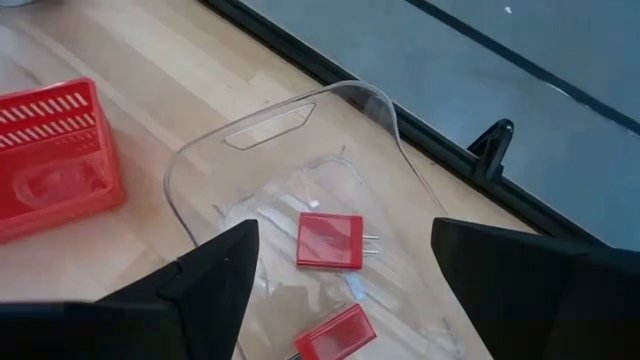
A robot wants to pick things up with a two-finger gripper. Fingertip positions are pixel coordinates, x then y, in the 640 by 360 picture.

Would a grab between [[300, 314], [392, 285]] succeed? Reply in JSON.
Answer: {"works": false, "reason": "misses"}

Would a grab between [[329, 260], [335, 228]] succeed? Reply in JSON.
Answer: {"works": false, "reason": "too_narrow"}

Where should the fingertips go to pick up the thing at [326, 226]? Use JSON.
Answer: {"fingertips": [[285, 241], [368, 246]]}

